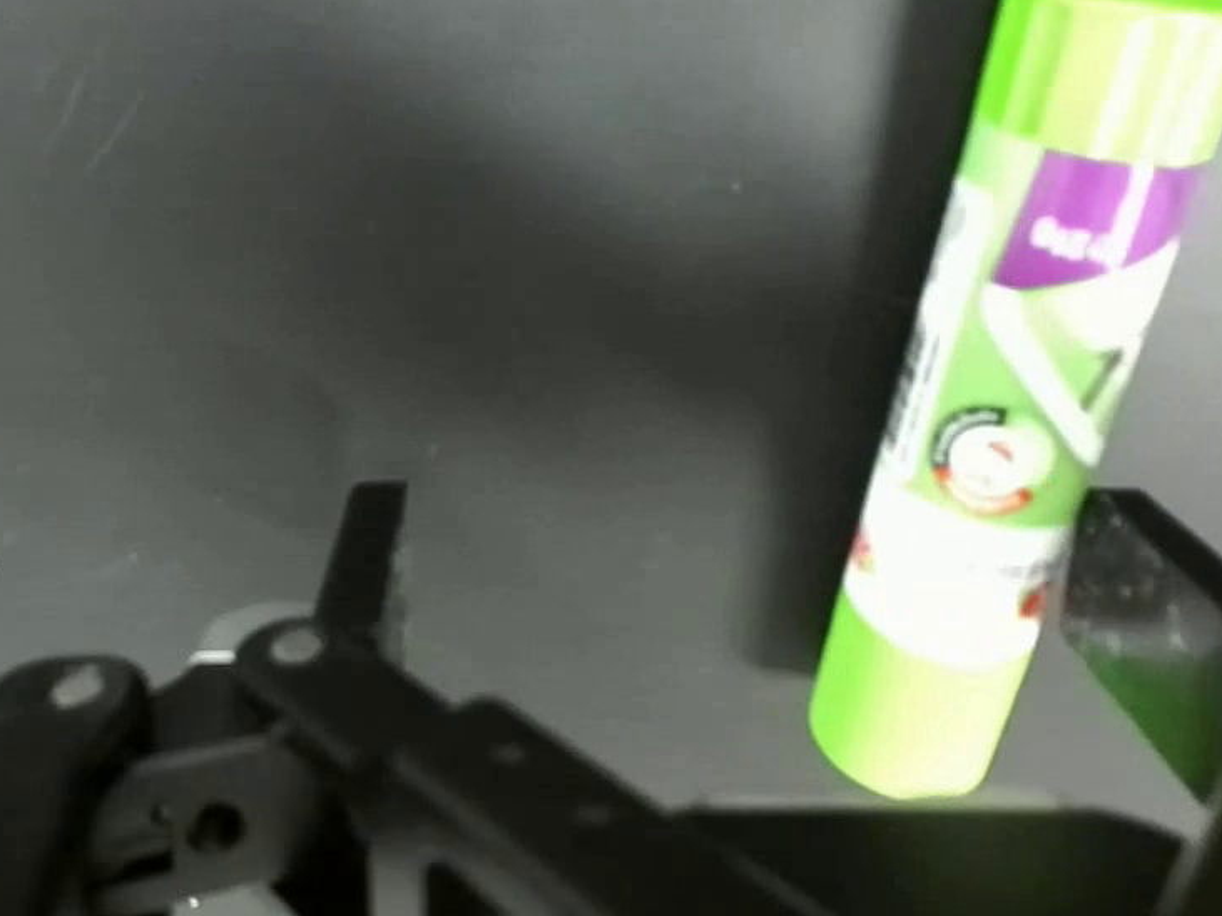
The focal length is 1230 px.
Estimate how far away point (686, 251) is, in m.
0.159
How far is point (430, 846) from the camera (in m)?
0.090
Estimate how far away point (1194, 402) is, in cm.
17.2
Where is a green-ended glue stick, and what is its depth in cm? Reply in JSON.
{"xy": [1117, 49], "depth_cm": 12.9}
